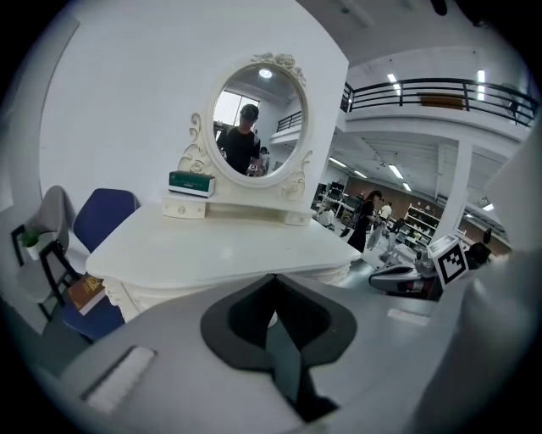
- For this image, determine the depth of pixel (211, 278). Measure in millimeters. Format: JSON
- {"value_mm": 256}
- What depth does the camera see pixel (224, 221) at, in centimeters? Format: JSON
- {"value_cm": 50.7}
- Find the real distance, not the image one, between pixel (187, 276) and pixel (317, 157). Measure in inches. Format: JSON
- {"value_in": 32.2}
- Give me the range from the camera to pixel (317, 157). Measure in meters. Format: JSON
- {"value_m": 0.708}
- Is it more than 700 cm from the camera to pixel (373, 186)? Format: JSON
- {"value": false}
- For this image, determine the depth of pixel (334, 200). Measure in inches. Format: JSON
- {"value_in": 203.9}
